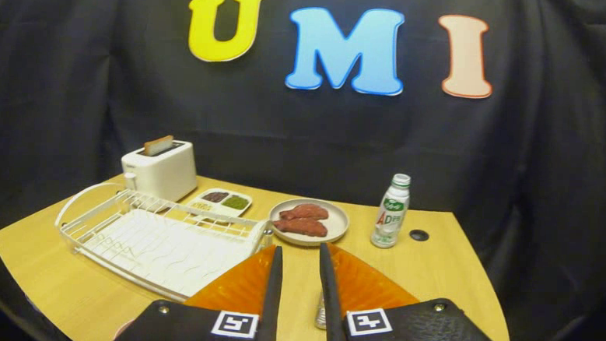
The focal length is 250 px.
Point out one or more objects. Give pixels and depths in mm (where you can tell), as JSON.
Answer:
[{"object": "wooden table", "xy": [54, 291]}, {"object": "white wire dish rack", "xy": [155, 240]}, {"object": "small white bottle", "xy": [390, 212], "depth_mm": 504}, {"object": "white toaster", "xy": [160, 170], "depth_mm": 593}, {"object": "small divided dish", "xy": [222, 202], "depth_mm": 687}]

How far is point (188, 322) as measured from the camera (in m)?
0.061

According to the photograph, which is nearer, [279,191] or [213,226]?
[213,226]

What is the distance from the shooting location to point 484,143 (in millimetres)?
643

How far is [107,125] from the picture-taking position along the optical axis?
34.72 inches

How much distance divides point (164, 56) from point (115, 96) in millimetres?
318

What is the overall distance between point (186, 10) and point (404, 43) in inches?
31.61

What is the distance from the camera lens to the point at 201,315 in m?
0.066

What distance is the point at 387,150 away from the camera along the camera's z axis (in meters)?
0.733

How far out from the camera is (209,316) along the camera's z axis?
2.62 inches

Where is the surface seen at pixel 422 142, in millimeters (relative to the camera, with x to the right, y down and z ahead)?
(357, -90, 696)

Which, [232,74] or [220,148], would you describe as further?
[220,148]

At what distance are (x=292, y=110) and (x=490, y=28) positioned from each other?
728 millimetres

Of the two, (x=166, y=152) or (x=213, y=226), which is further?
(x=166, y=152)

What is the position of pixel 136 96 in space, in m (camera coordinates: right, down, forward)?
(-0.685, -0.329, 0.839)

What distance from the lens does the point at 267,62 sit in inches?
28.70

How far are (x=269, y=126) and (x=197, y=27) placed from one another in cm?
51.2

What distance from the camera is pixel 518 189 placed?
25.50 inches
